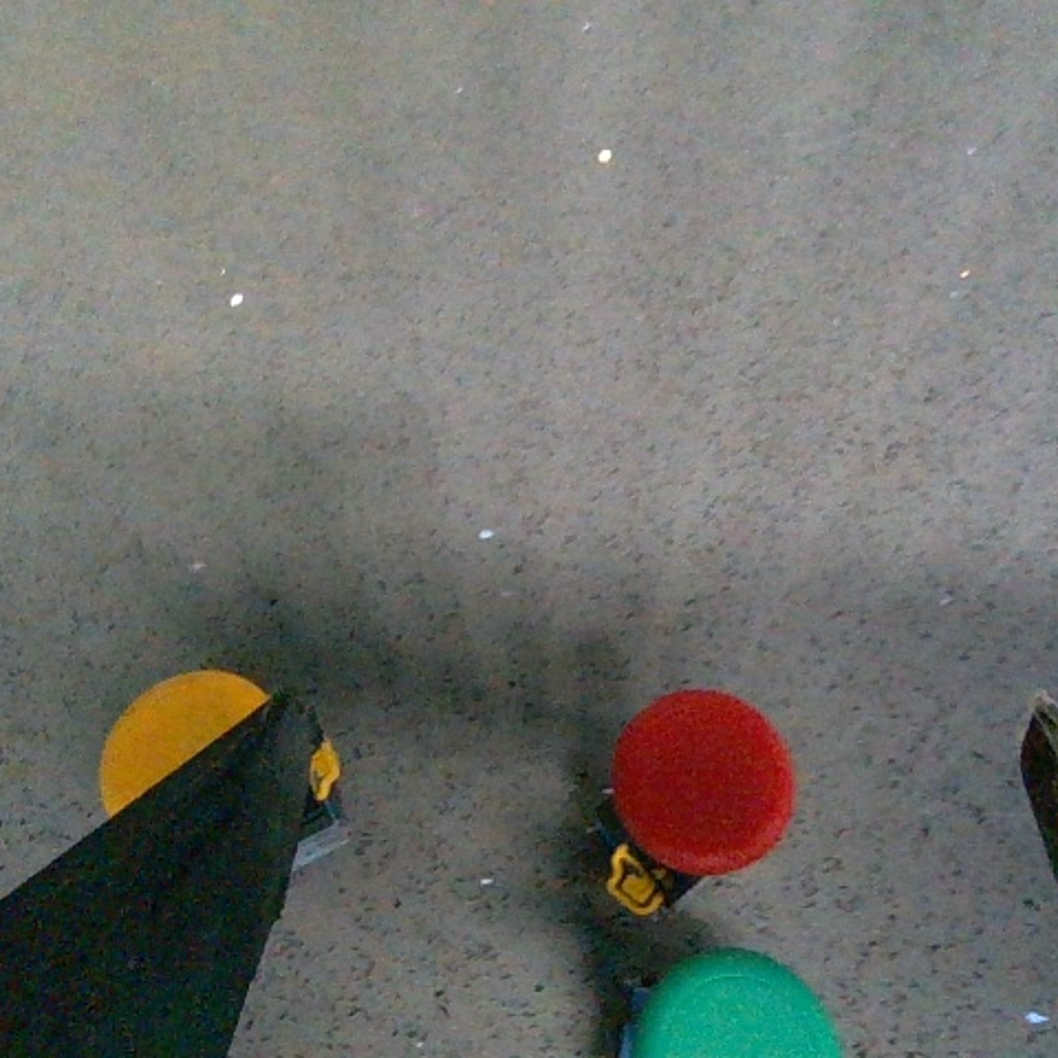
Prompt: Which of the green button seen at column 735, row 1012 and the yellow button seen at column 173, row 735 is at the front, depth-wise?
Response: green button

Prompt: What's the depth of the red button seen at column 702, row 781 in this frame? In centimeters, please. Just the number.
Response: 17.1

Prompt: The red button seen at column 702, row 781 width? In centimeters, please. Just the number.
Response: 3.6

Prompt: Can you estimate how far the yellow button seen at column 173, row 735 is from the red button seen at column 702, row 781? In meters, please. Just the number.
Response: 0.109

